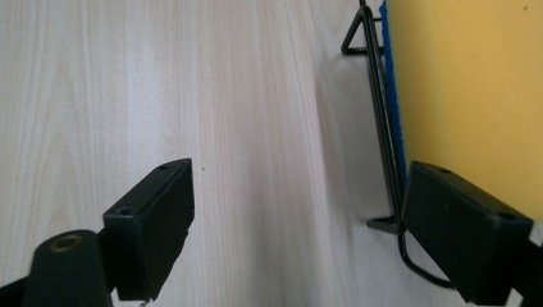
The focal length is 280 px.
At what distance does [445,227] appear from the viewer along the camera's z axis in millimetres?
72

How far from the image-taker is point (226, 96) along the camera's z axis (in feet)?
0.54

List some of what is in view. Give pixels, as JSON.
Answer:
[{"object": "black wire basket", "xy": [378, 96]}]

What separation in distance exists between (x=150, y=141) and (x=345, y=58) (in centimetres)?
12.8

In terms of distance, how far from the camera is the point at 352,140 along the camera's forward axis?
165 mm

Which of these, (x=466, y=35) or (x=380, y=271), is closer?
(x=466, y=35)

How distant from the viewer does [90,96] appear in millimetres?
160

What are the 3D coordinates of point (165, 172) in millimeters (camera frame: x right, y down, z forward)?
(-31, 5, 83)

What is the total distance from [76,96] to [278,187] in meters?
0.13

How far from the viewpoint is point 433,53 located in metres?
0.11

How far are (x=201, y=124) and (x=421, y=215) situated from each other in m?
0.12

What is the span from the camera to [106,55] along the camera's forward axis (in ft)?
0.54

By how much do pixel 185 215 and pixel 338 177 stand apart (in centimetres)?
10.0

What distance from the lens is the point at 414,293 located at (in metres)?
0.15

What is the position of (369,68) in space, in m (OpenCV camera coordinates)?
(0.062, -0.054, 0.173)

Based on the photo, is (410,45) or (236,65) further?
(236,65)

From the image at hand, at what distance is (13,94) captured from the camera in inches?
6.22

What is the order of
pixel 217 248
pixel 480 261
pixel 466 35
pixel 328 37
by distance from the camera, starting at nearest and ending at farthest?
pixel 480 261
pixel 466 35
pixel 217 248
pixel 328 37
